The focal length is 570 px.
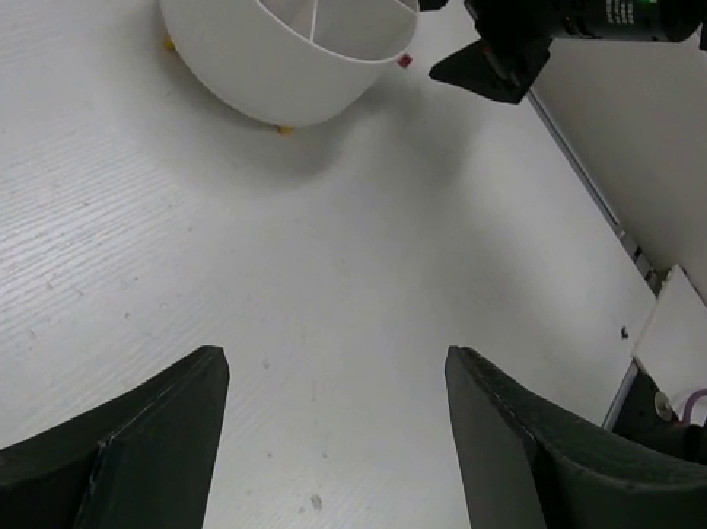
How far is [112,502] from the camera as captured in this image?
0.260ft

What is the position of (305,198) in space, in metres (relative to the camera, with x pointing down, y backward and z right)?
(-0.044, -0.391, -0.033)

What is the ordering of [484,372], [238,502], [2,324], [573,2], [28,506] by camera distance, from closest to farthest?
1. [28,506]
2. [484,372]
3. [2,324]
4. [238,502]
5. [573,2]

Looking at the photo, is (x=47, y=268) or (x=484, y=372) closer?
(x=484, y=372)

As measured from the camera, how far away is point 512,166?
55.5cm

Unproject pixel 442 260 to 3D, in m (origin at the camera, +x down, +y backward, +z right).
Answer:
(-0.003, -0.451, 0.070)

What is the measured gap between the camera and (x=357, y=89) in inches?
14.13

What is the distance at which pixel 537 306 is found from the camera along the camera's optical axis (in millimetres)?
503

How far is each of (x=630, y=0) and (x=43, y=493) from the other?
0.362 meters

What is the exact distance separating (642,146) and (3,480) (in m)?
0.705

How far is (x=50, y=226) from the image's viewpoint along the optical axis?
0.289 m

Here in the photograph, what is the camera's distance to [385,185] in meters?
0.442

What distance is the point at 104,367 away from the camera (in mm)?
279

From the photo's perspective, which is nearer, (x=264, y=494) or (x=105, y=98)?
(x=264, y=494)

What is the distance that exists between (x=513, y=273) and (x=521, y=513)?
43.7cm

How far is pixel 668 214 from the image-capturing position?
26.24 inches

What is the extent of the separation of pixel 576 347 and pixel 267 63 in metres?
0.369

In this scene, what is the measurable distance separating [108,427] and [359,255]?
1.040 feet

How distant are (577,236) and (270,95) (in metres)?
0.375

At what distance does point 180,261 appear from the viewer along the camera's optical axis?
322mm

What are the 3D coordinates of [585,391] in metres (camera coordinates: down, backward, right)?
(0.113, -0.502, 0.207)

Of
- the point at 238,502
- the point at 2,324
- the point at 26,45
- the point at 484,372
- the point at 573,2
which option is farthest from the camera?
the point at 573,2
